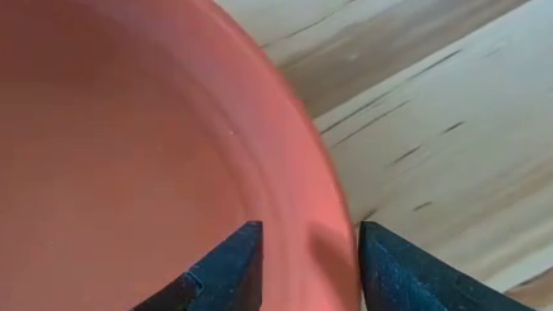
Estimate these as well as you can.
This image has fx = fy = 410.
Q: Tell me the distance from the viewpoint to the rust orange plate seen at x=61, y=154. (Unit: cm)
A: 11.7 centimeters or so.
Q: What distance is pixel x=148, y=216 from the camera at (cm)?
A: 12.3 centimeters or so.
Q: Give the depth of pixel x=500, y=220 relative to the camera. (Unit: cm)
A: 13.5 centimeters, roughly.
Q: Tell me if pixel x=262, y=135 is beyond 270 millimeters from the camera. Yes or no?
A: no
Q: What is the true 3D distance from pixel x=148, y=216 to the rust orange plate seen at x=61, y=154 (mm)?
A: 30 millimeters or so.
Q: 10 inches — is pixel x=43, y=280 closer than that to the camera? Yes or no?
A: yes
